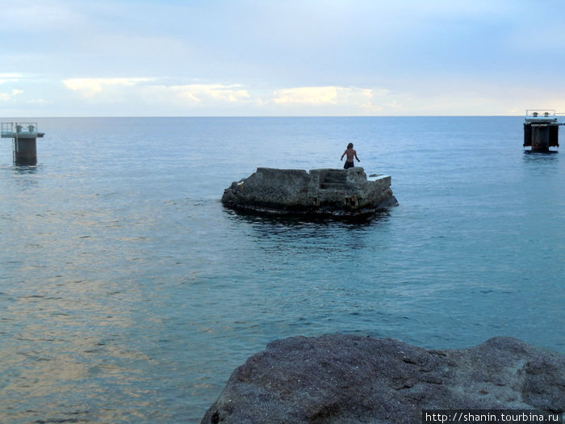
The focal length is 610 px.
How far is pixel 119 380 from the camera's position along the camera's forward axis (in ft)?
32.4

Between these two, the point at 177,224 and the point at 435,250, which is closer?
the point at 435,250

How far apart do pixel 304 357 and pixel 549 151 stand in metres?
74.7

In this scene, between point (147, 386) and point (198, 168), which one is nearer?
point (147, 386)

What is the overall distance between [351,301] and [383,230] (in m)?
9.61

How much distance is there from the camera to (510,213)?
2802cm

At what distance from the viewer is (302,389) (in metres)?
6.24

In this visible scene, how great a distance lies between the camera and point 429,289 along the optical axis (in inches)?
605

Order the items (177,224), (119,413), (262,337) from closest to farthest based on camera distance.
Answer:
(119,413) → (262,337) → (177,224)

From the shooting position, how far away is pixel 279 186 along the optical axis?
26.3m

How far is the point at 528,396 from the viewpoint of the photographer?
6.59 m

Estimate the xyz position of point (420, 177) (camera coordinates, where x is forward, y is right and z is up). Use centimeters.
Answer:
(4762, 1078, 270)

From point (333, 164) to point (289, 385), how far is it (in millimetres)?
56077

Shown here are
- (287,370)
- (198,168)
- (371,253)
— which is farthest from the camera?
(198,168)

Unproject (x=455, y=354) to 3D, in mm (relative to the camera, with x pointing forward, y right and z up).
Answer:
(7469, 2115, -1735)

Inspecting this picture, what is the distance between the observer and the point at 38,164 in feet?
191

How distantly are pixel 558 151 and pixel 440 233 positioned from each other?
59.3 meters

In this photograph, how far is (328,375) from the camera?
6504 millimetres

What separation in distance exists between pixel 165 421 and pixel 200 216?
1872cm

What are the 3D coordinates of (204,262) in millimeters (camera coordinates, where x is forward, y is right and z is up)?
(18453, -2351, -1510)

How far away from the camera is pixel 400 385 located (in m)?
6.57

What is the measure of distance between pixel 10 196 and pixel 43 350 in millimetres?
24679
